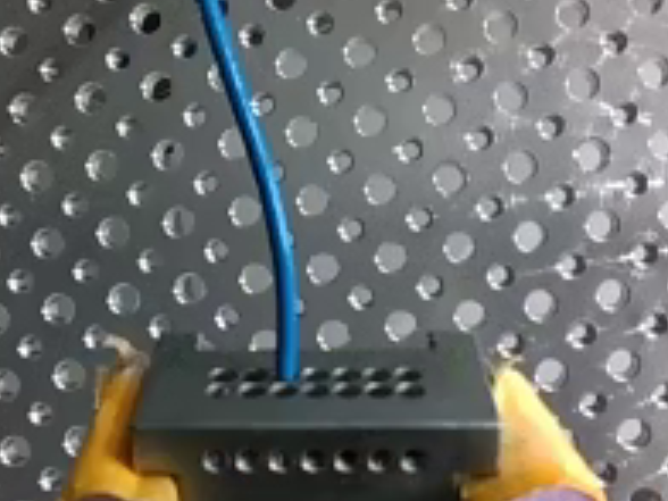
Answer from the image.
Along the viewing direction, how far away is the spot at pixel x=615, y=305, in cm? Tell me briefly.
From where the picture was taken, the spot at pixel x=615, y=305 is about 29.7 cm away.
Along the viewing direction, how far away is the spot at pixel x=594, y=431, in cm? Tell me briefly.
From where the picture was taken, the spot at pixel x=594, y=431 is about 29.6 cm away.
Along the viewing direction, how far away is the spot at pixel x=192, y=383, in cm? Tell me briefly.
From where the picture was taken, the spot at pixel x=192, y=383 is about 12.3 cm away.
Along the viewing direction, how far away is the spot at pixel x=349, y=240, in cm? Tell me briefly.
From where the picture was taken, the spot at pixel x=349, y=240 is about 29.8 cm away.
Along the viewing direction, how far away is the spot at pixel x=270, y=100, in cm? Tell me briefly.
From where the picture was taken, the spot at pixel x=270, y=100 is about 30.0 cm away.
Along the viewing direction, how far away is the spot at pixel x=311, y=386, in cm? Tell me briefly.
From where the picture was taken, the spot at pixel x=311, y=386 is about 12.2 cm away.
